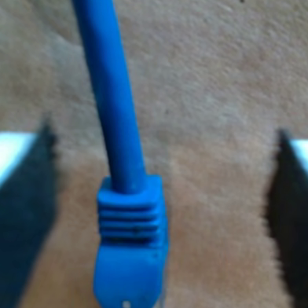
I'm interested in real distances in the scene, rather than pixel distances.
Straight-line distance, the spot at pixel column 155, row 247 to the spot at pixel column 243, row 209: 1.1 inches.
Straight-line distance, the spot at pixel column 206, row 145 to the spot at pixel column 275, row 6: 1.2 inches.
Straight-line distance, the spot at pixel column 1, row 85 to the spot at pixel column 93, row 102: 0.7 inches.
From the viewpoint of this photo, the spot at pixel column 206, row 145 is 4.1 inches away.
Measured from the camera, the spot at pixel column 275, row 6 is 3.7 inches away.
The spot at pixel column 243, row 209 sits 4.3 inches from the camera.
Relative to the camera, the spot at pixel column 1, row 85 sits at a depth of 3.8 inches.
